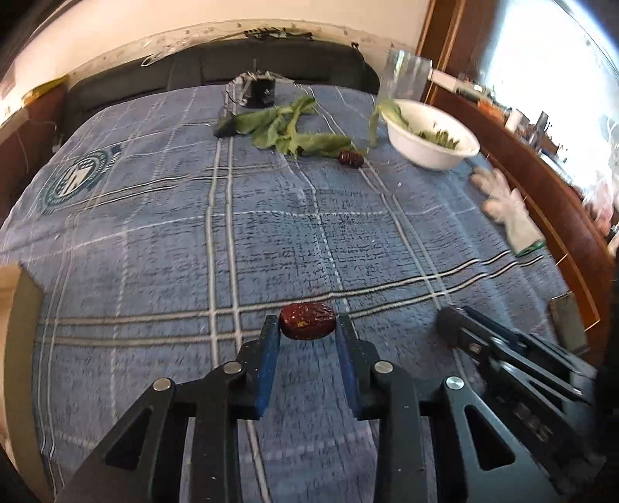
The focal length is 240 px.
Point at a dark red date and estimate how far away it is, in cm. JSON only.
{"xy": [308, 326], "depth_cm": 11.4}
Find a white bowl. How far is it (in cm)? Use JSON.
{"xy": [437, 151], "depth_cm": 23.2}
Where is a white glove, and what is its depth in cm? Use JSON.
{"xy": [503, 205], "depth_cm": 22.2}
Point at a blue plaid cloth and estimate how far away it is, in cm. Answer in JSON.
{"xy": [271, 240], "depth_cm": 16.7}
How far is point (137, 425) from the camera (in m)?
0.045
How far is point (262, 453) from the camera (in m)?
0.089
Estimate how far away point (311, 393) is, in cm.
11.3
